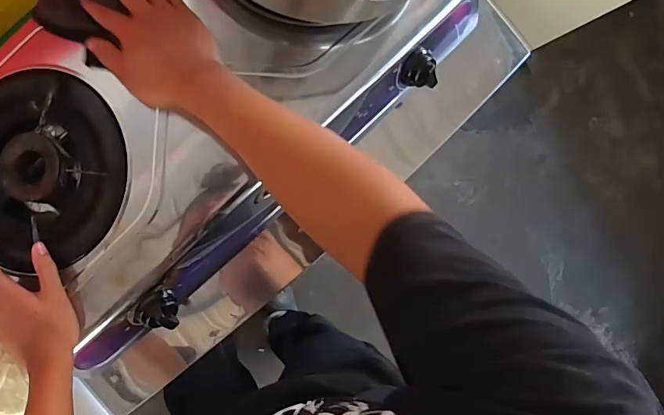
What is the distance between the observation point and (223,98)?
411 mm

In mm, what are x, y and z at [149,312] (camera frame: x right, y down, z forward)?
(-201, 120, 499)

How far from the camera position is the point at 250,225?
0.533m

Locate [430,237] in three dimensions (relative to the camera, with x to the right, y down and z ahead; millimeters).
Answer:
(73, 22, 349)

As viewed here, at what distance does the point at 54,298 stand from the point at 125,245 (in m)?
0.095

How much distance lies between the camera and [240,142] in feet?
1.364

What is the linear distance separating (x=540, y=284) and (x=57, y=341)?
150.5cm

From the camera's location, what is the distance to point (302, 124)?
40.3cm

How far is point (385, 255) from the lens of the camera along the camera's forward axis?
1.220 feet

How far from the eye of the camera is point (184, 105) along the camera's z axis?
1.387 ft

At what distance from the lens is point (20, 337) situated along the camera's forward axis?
400mm

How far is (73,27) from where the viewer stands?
430 millimetres

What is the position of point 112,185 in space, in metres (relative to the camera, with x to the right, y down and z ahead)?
(-0.226, -0.022, 0.460)

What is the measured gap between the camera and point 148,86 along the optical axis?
0.427 meters

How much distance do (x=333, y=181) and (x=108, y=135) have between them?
246 mm
